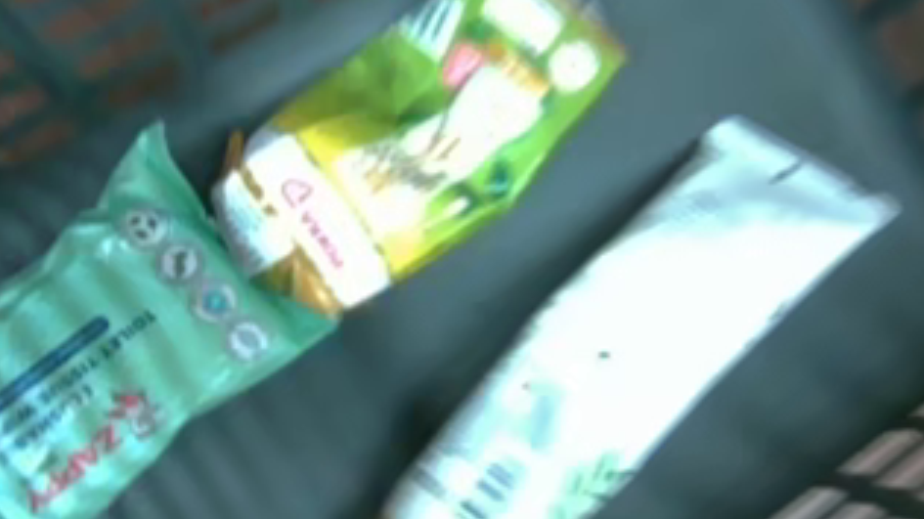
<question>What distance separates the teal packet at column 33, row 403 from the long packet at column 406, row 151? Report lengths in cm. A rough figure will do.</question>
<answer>Roughly 13 centimeters</answer>
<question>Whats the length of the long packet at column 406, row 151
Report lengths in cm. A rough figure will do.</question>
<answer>Roughly 14 centimeters</answer>
